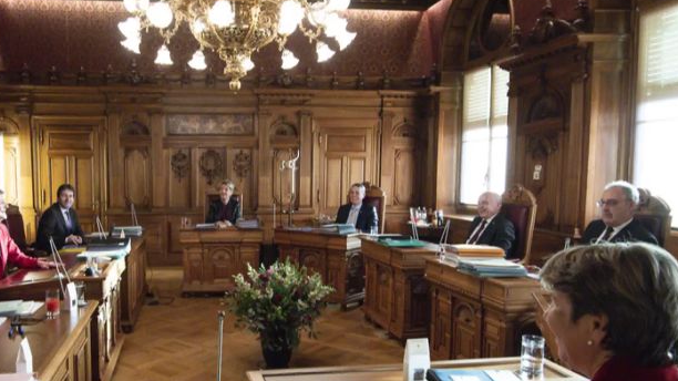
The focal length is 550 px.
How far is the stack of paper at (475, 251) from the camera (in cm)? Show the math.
Opposite edges: (444, 249), (505, 253)
Physical span ~ 39.6 cm
Span in pixels = sqrt((505 - 444)**2 + (253 - 249)**2) = 61 px
Distance = focal length * physical span / span in pixels = 550 * 39.6 / 61 = 357.0 cm
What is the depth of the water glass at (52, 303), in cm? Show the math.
Opposite edges: (50, 291), (51, 319)
Physical span ~ 13.1 cm
Span in pixels = sqrt((51 - 50)**2 + (319 - 291)**2) = 28 px
Distance = focal length * physical span / span in pixels = 550 * 13.1 / 28 = 257.3 cm
